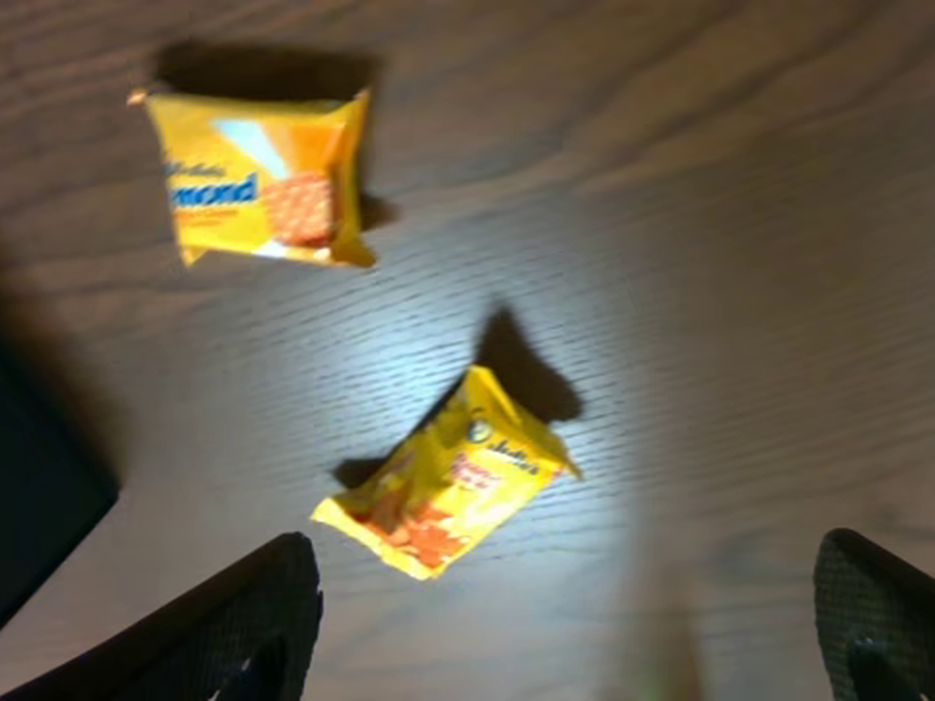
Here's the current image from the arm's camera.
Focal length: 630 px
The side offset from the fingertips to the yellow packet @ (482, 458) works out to 3cm left.
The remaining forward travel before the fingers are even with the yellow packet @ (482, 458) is 13cm.
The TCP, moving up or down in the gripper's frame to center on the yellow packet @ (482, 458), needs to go 7cm down.
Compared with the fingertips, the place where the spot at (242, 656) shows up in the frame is lower.
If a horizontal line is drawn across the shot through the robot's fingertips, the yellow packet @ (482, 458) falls above it.
